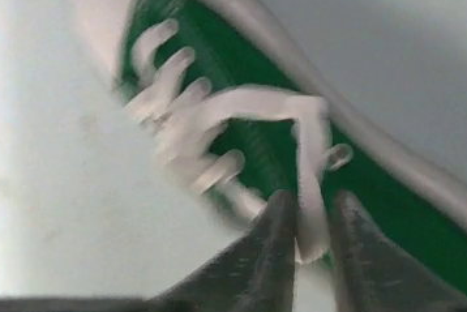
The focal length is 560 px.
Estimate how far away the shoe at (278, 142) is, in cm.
25.9
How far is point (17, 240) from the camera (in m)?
0.455
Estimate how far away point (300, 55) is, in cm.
26.0
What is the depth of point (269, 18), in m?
0.262
